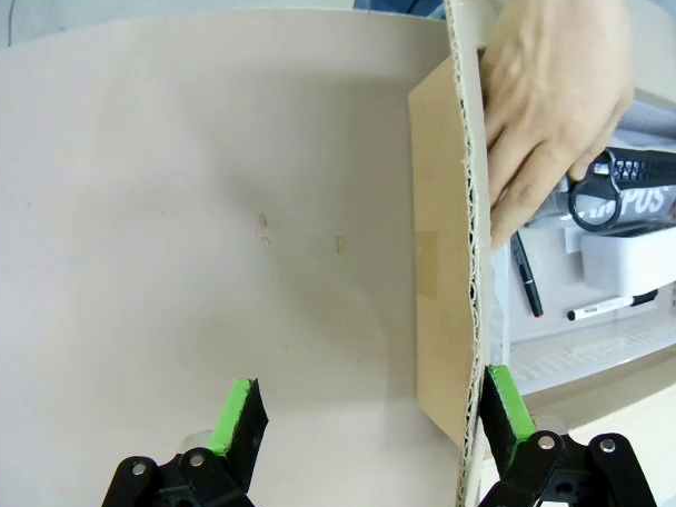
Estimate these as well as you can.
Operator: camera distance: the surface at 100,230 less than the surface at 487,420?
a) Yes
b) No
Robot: b
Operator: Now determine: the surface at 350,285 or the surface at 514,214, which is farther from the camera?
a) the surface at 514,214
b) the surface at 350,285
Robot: b
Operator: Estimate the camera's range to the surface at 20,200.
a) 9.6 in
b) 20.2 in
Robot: a
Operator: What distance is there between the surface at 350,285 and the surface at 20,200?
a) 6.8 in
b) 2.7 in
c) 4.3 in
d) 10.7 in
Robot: d
